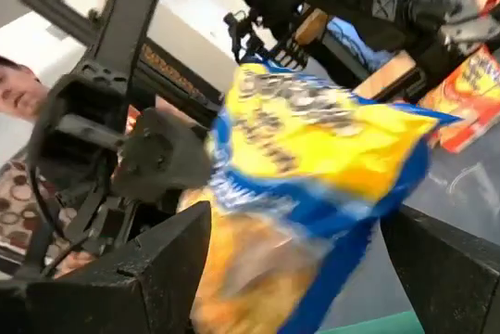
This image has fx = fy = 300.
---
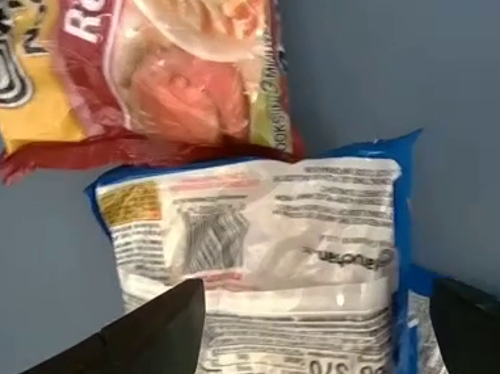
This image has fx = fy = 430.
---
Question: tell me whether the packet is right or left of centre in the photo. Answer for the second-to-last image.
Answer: right

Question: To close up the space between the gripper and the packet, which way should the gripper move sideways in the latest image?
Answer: left

